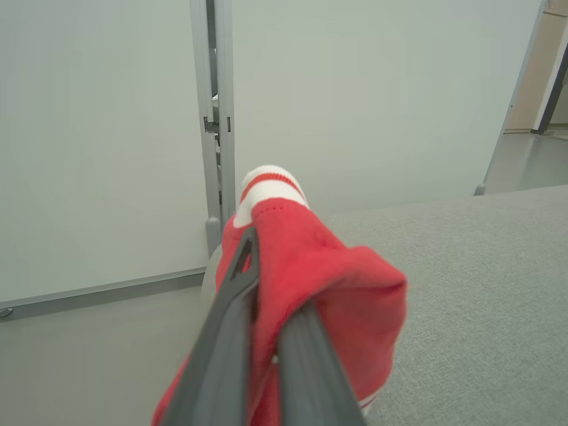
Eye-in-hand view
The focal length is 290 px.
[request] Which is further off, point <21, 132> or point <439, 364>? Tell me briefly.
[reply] Point <21, 132>, I'd say.
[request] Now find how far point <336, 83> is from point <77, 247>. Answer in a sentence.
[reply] It comes to 28.8 inches.
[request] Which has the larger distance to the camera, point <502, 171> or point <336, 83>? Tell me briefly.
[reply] Farther: point <502, 171>
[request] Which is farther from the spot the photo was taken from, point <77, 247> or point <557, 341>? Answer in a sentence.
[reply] It's point <77, 247>.
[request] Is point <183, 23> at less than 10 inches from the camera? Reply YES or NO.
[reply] NO
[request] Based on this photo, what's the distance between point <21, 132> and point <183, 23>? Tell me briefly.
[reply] Somewhere around 15.2 inches.
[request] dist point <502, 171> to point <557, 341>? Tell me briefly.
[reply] Straight line: 88.7 inches.
